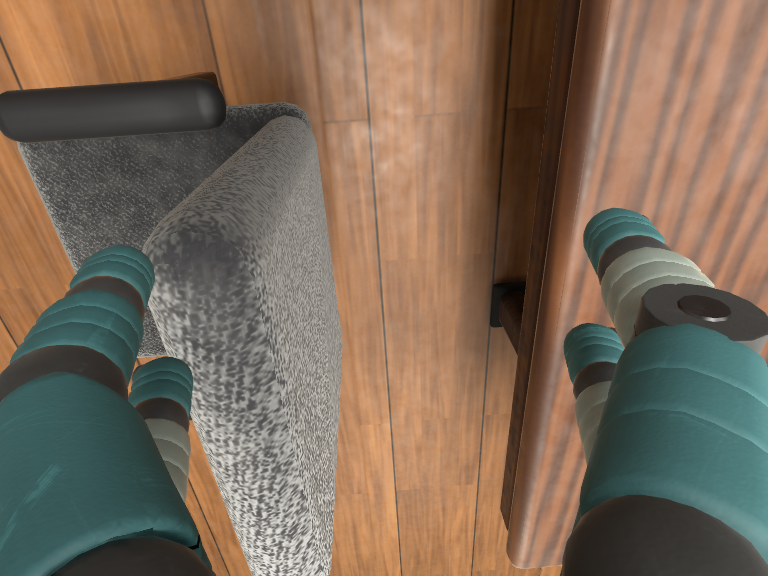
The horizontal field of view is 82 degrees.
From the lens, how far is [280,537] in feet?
1.408

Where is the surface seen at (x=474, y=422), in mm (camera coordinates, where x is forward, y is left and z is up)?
(1858, -384, -571)

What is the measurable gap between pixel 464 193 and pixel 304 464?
1095 mm

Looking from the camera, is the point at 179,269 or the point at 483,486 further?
the point at 483,486

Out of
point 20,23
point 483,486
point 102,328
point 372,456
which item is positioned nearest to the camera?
point 102,328

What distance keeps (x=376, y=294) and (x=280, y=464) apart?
114.4cm

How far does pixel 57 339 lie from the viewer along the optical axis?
7.5 cm

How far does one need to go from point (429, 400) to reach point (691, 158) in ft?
4.516

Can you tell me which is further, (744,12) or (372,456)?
(372,456)

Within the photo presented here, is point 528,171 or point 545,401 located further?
point 528,171

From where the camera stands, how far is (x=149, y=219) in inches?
32.34

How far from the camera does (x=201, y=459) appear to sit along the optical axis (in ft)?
6.175

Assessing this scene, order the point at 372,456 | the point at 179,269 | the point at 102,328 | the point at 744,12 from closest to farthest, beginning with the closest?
the point at 102,328
the point at 179,269
the point at 744,12
the point at 372,456

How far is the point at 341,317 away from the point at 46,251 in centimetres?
95.8

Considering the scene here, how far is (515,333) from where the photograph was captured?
1.378 m

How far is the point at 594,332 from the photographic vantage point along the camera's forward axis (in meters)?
0.130

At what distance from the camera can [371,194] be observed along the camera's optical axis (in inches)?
53.05

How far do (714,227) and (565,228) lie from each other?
0.214m

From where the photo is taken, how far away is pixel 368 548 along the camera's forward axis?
2.271 metres

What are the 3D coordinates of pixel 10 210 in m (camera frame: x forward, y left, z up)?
(1.314, 1.121, 0.233)

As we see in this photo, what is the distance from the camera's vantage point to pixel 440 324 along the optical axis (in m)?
1.600

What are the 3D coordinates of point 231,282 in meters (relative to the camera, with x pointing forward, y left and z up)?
(0.298, 0.104, 0.004)

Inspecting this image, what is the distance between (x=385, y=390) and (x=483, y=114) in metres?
1.066
